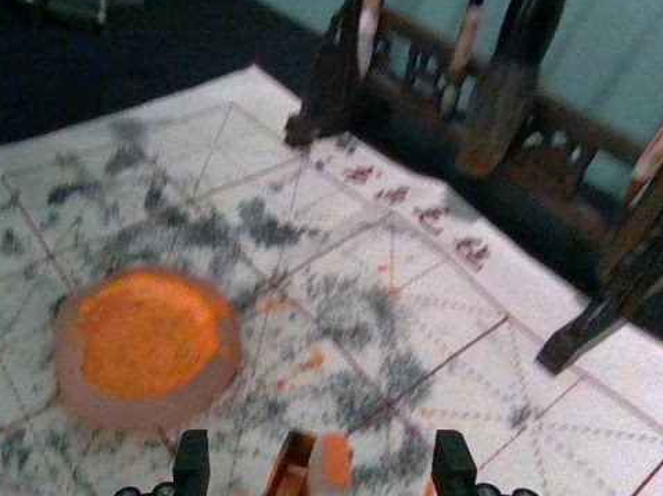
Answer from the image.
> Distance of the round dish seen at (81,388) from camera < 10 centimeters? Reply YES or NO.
NO.
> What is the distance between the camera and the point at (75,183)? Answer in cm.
Its depth is about 38.1 centimeters.
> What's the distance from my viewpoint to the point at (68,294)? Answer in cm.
About 30.7 centimeters from the camera.
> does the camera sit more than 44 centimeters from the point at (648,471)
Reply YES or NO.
NO.
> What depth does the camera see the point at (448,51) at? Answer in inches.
The camera is 13.4 inches from the point at (448,51).
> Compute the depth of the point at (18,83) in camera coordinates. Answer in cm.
Maybe 47.5 centimeters.
